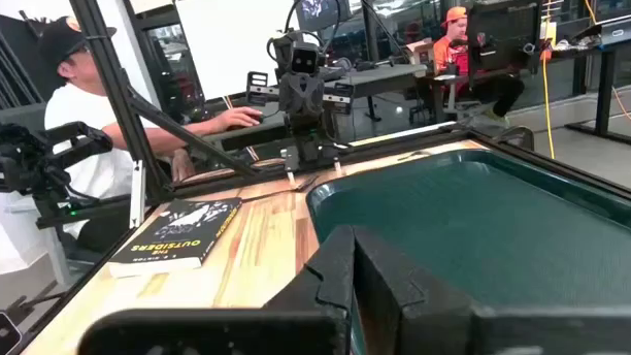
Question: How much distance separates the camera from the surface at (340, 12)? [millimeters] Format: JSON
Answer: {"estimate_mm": 1076}

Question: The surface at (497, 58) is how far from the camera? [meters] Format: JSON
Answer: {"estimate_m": 2.095}

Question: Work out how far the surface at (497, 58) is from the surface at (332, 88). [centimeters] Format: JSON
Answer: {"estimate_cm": 197.9}

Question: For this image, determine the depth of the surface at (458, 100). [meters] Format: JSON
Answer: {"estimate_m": 3.273}

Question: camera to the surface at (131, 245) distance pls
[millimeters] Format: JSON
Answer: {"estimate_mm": 532}

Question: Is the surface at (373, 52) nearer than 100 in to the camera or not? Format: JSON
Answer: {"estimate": true}

